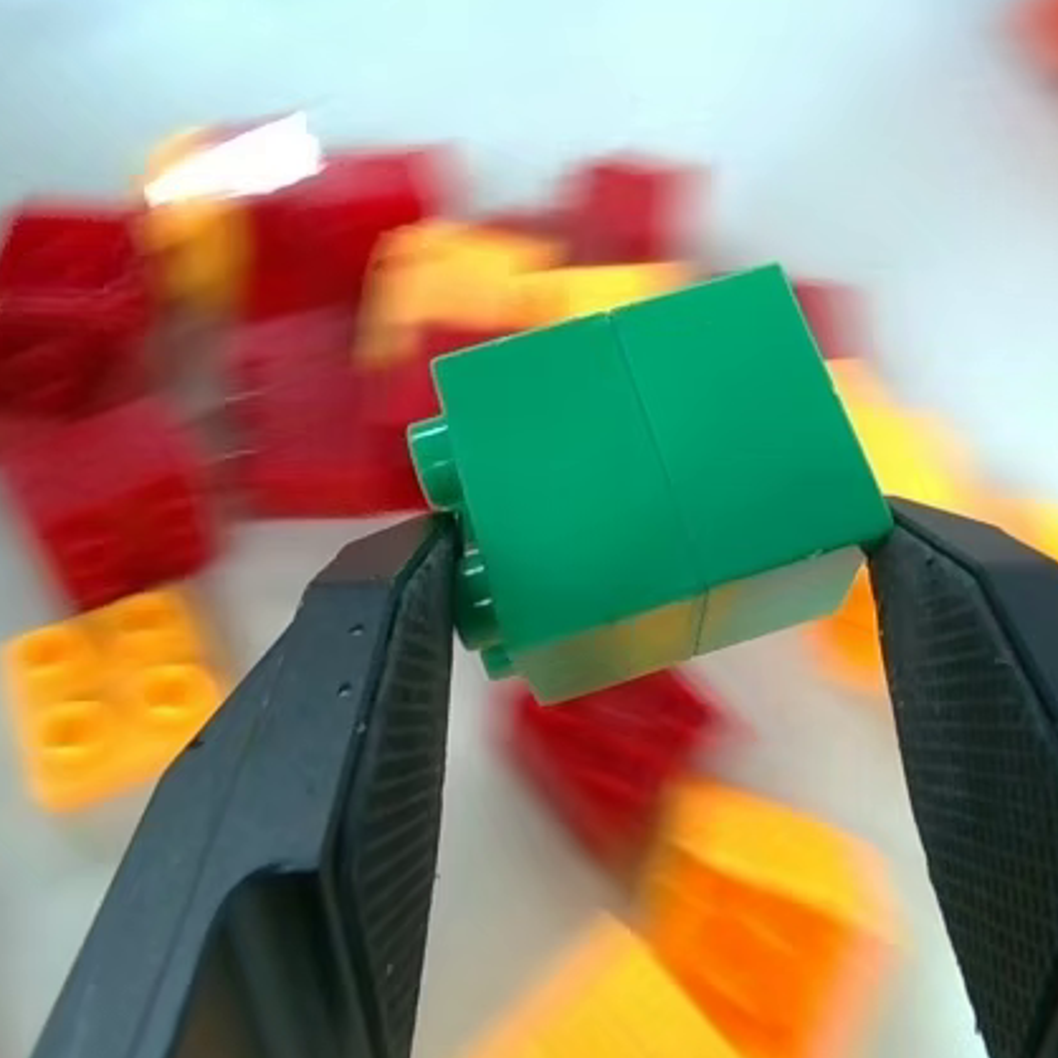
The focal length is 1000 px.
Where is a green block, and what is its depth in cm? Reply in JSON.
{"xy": [641, 469], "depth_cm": 9.6}
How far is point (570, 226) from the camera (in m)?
0.238
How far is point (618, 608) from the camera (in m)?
0.092
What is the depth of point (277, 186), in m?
0.218
